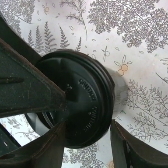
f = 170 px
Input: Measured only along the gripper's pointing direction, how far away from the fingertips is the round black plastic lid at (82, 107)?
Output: 0.5 cm in the pointing direction.
